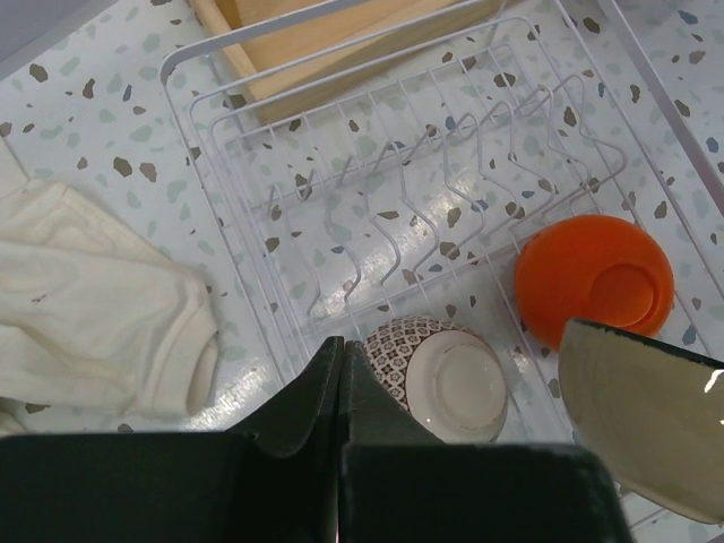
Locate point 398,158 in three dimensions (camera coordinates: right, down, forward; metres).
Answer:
(0.026, -0.104, 0.393)

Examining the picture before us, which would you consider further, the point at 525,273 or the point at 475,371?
the point at 525,273

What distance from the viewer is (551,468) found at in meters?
0.032

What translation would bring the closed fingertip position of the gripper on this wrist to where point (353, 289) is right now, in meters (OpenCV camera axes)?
(-0.005, -0.013, 0.223)

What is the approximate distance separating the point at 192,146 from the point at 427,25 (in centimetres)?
22.9

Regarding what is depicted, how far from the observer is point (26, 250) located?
1.055 feet

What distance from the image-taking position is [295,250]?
375 mm

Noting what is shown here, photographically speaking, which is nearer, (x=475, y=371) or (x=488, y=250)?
(x=475, y=371)

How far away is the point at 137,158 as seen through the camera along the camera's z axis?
1.249ft

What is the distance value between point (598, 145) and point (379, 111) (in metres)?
0.208

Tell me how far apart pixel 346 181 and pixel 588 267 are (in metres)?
0.207

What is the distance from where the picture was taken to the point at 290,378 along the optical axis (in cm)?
35.5

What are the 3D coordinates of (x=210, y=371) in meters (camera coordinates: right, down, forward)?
(-0.124, 0.076, 0.344)

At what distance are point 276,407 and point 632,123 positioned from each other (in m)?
0.423

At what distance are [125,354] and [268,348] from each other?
0.347 feet

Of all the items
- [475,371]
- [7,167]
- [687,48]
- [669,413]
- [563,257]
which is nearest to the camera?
[669,413]

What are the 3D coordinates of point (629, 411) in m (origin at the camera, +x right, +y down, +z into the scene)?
(0.101, 0.053, 0.169)

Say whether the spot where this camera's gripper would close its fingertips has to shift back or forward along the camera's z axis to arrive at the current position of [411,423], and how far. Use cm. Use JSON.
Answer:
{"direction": "back", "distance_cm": 6.9}

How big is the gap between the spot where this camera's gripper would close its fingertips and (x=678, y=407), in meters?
0.122

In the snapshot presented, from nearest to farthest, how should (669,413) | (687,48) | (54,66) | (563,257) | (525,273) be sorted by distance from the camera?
1. (669,413)
2. (563,257)
3. (525,273)
4. (54,66)
5. (687,48)

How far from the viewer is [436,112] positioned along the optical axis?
40.6 centimetres

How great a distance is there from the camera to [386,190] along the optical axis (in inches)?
15.34

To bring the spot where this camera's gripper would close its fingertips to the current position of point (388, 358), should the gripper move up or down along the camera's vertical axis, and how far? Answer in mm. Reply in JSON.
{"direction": "down", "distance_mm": 28}

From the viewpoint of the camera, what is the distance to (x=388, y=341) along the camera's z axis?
29.3 centimetres

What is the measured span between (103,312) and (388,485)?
35.4cm

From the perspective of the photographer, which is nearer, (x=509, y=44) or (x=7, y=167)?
(x=7, y=167)

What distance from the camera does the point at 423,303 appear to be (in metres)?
0.373
